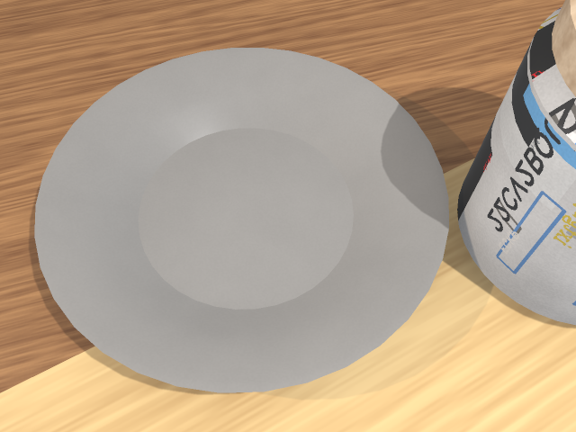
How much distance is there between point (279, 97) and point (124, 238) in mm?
88

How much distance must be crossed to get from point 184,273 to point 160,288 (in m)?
0.01

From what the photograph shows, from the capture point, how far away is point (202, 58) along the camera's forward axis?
238 mm

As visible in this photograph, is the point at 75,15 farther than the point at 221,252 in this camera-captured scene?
Yes

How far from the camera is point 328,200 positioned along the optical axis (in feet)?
0.72

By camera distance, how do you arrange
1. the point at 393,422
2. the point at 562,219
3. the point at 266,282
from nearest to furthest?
the point at 562,219 < the point at 393,422 < the point at 266,282

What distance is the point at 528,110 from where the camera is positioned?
0.15 m

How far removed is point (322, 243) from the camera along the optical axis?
20.8 cm

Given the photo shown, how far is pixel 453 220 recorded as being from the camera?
0.22 m

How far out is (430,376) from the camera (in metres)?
0.19

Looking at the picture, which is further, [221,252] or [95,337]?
[221,252]

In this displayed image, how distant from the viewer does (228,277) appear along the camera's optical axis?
20.0 centimetres

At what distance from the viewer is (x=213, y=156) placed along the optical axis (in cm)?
22.9

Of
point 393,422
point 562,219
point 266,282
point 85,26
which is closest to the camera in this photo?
point 562,219

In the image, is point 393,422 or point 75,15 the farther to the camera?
point 75,15

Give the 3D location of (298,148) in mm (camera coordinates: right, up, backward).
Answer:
(4, 28, -232)

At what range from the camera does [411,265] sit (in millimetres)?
190

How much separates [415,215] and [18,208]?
15.3cm

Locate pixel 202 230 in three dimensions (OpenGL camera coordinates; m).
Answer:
(-0.032, -0.006, -0.210)

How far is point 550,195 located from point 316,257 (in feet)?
0.27

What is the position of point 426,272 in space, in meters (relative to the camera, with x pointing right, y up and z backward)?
(0.046, -0.019, -0.185)

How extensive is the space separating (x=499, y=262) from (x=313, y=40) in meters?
0.15

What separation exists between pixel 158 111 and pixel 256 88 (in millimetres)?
42
